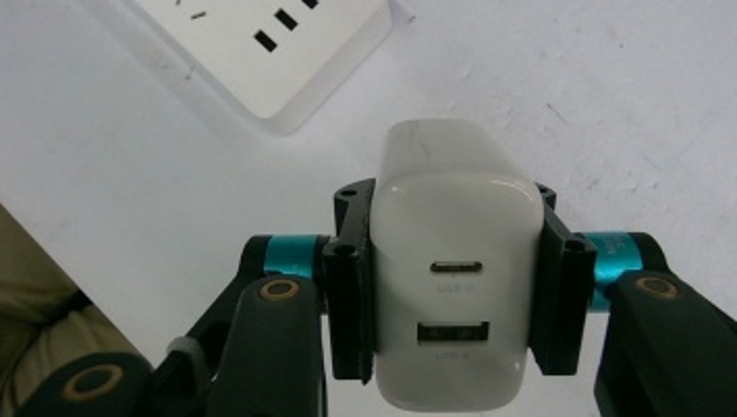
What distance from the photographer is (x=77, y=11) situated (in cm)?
26.2

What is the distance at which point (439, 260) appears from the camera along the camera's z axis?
0.085 metres

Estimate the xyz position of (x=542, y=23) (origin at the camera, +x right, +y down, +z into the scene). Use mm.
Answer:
(90, -95, 227)

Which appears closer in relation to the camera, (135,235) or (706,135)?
(706,135)

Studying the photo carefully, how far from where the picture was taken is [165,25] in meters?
0.223

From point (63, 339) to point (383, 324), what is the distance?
1.424 ft

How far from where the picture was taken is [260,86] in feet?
0.699

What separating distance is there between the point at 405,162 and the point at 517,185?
0.022m

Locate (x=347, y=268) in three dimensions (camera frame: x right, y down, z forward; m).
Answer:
(-0.004, 0.011, 0.081)

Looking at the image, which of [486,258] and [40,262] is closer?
[486,258]

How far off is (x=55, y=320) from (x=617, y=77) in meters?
0.506

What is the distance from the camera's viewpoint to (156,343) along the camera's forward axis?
0.779 ft

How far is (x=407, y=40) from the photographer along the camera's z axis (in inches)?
9.29

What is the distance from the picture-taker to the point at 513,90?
0.226 m

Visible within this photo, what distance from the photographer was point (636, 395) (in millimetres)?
64

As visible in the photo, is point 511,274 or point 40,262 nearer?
point 511,274

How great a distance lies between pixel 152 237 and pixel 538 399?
212 mm

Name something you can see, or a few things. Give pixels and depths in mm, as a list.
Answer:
- white plastic USB charger (453,281): 86 mm
